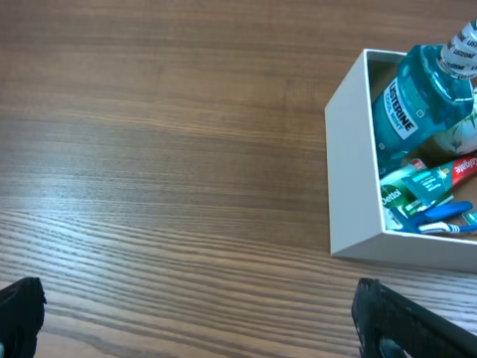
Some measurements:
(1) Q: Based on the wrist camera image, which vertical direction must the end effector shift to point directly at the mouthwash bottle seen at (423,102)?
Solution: Up
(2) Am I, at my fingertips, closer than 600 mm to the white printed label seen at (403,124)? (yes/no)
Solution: Yes
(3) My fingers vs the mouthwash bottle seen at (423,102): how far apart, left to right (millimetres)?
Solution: 189 mm to the right
